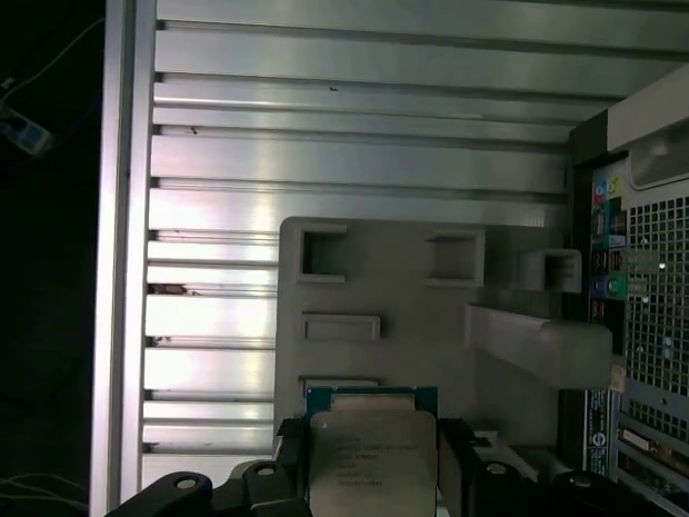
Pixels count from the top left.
Question: Between the cpu near (372,461) and pixel (512,110), which is further from where the shot was taken?
Answer: pixel (512,110)

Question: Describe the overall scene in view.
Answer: A black gripper at the bottom of the view holds a square chip with a metal lid above a grey molded fixture. The fixture sits on a shiny, grooved metal surface, with a computer case along the right side. The area on the left is dark, with a few cables visible.

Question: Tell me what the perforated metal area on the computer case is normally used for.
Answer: It lets air flow through the case to help keep the parts inside cool.

Question: At what distance from the camera does the grey fixture plate near (436,317) appear? Answer in millimeters.
Answer: around 330 millimeters

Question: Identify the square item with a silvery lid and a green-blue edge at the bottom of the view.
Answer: It is a computer processor, or CPU.

